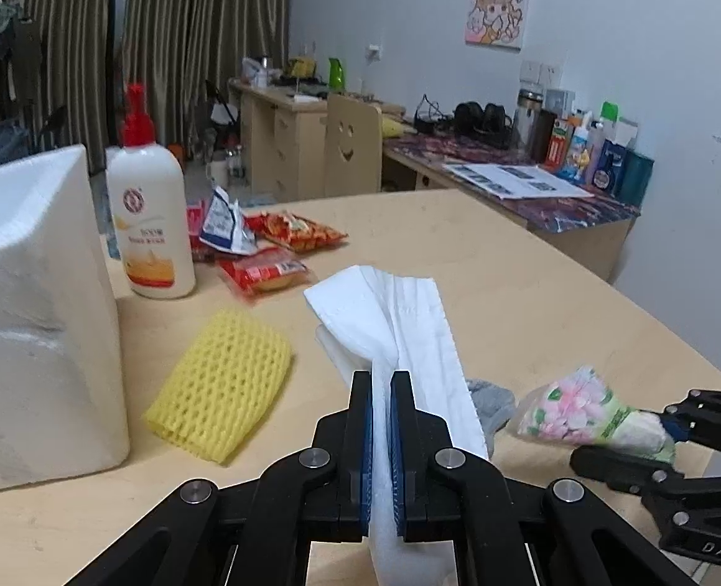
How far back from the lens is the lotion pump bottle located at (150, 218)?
roughly 29 cm
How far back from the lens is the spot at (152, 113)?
roughly 274 cm
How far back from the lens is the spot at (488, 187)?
roughly 72 cm
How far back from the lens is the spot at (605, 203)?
roughly 78 cm
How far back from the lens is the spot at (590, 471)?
roughly 15 cm
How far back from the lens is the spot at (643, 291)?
roughly 91 cm
